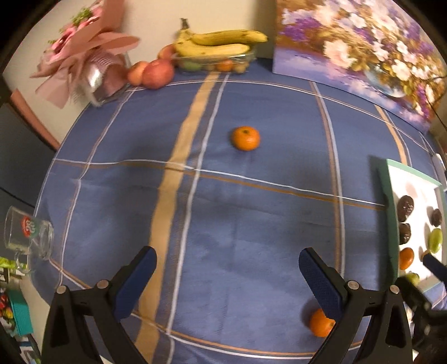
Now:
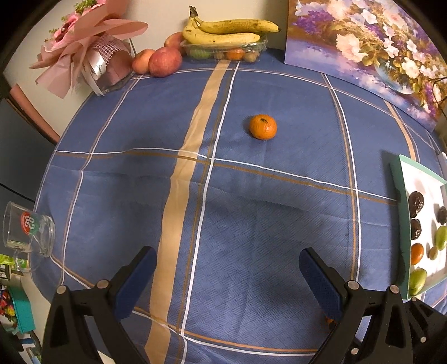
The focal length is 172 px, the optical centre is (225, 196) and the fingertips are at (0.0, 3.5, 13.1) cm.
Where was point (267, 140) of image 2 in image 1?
[250, 151]
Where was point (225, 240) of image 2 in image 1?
[208, 245]
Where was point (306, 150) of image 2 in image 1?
[290, 159]
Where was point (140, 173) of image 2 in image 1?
[132, 183]
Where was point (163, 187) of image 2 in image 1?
[152, 197]
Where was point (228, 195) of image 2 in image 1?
[212, 204]
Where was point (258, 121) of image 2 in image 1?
[241, 133]
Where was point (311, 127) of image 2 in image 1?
[296, 136]
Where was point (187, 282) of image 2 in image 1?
[174, 284]
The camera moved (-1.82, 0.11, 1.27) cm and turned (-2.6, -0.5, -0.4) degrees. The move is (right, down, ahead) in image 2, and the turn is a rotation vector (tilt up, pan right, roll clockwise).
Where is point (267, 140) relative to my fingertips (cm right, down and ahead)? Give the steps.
In image 1: (250, 151)
Lens distortion: too large to triangulate
Estimated depth ≈ 21.3 cm
Right of the camera ≈ 5.5 cm
Down from the camera ≈ -7.4 cm
Offset = (right, down, depth) − fingertips = (5.5, -7.4, 21.3) − (0.0, 3.5, 13.1) = (5.5, -10.9, 8.2) cm
Between the fingers? no
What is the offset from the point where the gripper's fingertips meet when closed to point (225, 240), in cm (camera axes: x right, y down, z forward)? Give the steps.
In image 1: (208, 245)
Lens distortion: small
With the camera's turn undone = (208, 245) rotated by (2.6, 0.5, 0.4) degrees = (209, 237)
Shift in x = 209 − 225 = -16 px
Pixels from centre = 209 − 225 = -16 px
Depth = (focal length × move right − pixels from centre × move ahead) / shift = (172 × (-1.82) − (-16) × 1.27) / (-16) = (-313.04 − (-20.32)) / (-16) = -292.72 / (-16) = 18.3 cm
Right of the camera = (x − centre x) × depth / focal length = (225 − 225) × 18.3 / 172 = 0.0 cm
Down from the camera = (y − centre y) × depth / focal length = (240 − 196) × 18.3 / 172 = 4.7 cm
Offset = (right, down, depth) − fingertips = (0.0, 4.7, 18.3) − (0.0, 3.5, 13.1) = (0.0, 1.2, 5.2) cm
Between the fingers? no
